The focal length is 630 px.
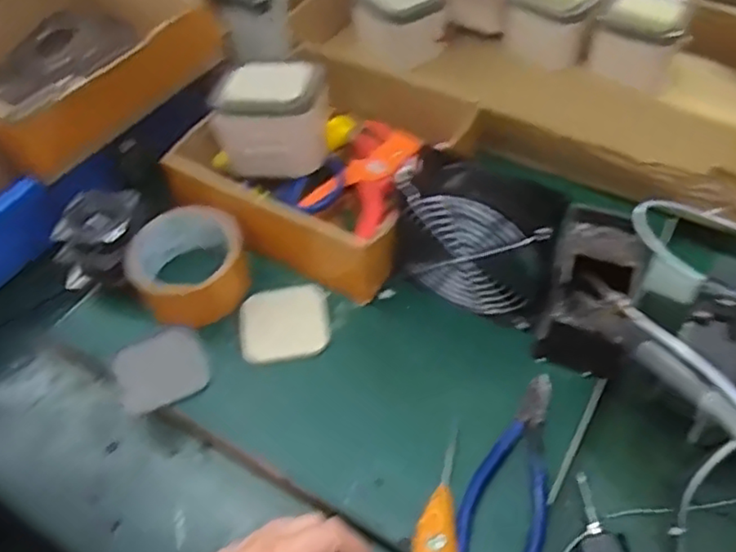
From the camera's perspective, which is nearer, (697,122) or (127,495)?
(127,495)

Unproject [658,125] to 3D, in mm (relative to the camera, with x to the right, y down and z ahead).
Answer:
(322, -167, 686)

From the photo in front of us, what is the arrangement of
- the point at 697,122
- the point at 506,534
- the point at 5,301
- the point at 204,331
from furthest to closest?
1. the point at 697,122
2. the point at 5,301
3. the point at 204,331
4. the point at 506,534

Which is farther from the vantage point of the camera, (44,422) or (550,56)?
(550,56)

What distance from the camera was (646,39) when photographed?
0.661m

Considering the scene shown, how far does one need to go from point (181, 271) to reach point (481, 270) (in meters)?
0.267

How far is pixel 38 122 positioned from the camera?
498mm

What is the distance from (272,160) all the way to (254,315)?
133mm

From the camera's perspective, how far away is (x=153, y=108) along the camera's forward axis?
59.8 cm

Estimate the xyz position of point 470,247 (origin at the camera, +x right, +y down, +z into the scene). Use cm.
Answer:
(7.7, -2.1, 46.8)

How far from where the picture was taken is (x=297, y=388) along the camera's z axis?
1.591 feet

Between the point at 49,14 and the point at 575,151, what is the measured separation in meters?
0.555

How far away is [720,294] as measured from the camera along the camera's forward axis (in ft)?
1.148

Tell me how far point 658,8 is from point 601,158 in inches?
9.17

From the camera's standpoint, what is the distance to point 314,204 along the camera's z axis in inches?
21.24

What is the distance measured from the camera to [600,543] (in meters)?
0.393

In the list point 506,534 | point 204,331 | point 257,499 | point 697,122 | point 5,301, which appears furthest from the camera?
point 697,122

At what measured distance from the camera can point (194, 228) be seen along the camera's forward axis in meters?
0.535

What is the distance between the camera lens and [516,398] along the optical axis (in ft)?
1.483

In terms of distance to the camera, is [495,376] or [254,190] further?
[254,190]

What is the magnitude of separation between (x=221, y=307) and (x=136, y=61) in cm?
22.2

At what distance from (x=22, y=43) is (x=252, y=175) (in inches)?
12.87

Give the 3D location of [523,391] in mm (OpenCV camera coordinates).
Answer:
(113, 84, 456)
